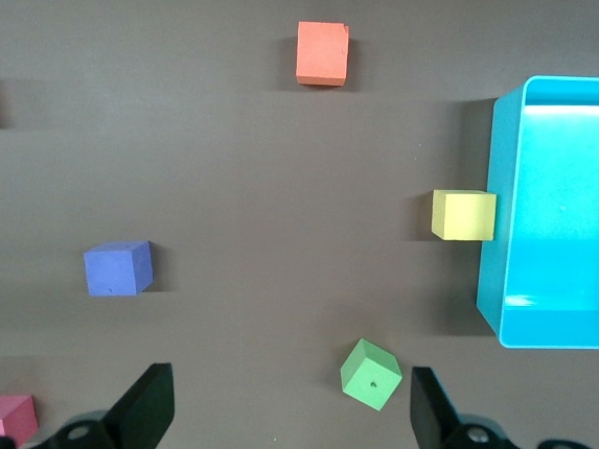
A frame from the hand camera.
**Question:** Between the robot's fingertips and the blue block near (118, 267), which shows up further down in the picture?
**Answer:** the robot's fingertips

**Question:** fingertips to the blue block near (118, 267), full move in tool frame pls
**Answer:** 24.7 cm to the left; 3.2 cm down; 35.3 cm forward

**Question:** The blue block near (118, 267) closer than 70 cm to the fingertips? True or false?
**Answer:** true

